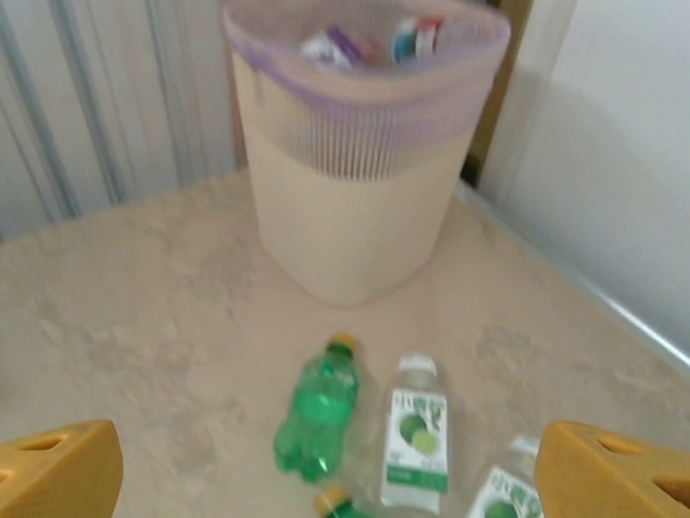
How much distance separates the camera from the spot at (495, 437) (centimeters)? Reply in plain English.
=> It's about 51.2 cm away.
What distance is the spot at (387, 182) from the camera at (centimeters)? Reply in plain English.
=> 48.5 cm, roughly.
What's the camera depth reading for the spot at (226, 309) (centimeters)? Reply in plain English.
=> Estimated at 60.9 cm.
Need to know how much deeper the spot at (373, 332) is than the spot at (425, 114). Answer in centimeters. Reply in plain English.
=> Close to 15.5 cm.
